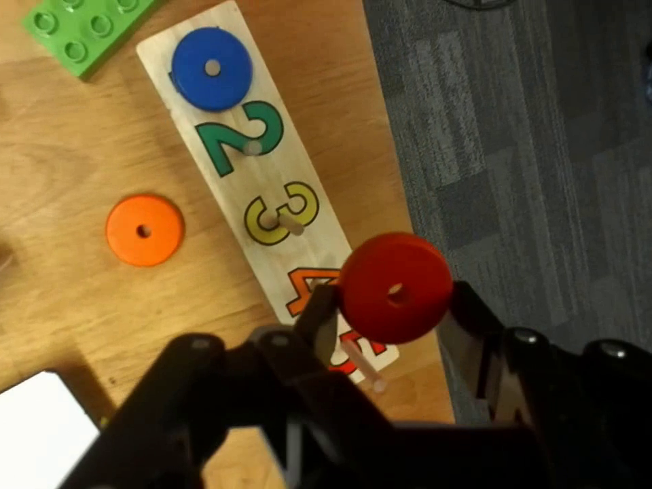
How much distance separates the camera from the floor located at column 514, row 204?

Seen from the camera, the floor located at column 514, row 204 lies at a depth of 1320 mm.

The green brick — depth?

The green brick has a depth from the camera of 218 mm.

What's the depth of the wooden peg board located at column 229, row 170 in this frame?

Relative to the camera, the wooden peg board located at column 229, row 170 sits at a depth of 252 mm.

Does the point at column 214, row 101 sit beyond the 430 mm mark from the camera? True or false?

False.

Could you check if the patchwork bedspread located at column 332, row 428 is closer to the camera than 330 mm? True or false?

I can't answer that: there isn't a patchwork bedspread in the photo.

